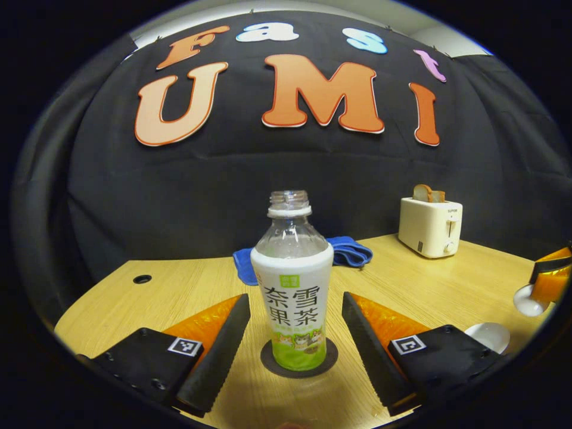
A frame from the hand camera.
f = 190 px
what depth is the coaster located at [271, 361] at
A. 14.6 cm
B. 30.7 cm
Answer: A
what depth is point [168, 152] at
A. 141.3 cm
B. 75.6 cm
C. 40.4 cm
D. 21.6 cm
Answer: C
what depth is point [155, 214] at
A. 9.8 cm
B. 44.2 cm
C. 20.8 cm
Answer: B
what depth is point [420, 214] at
A. 121.8 cm
B. 42.1 cm
C. 207.1 cm
D. 71.6 cm
Answer: B
what depth is point [141, 289] at
A. 14.4 cm
B. 30.1 cm
Answer: B
